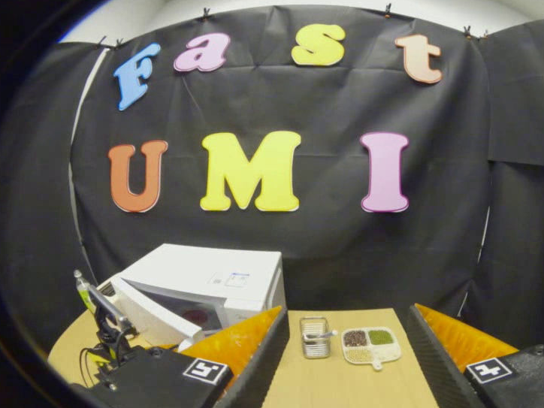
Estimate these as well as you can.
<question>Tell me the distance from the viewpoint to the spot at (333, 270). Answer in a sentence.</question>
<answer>The scene depth at the spot at (333, 270) is 846 millimetres.</answer>
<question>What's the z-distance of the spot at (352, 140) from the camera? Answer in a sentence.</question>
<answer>Looking through the camera, the spot at (352, 140) is about 773 millimetres away.</answer>
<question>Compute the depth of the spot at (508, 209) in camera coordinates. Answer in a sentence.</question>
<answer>In camera coordinates, the spot at (508, 209) has a depth of 557 millimetres.</answer>
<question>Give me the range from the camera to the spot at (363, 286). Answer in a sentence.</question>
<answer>Along the camera's viewing axis, the spot at (363, 286) is 839 millimetres out.</answer>
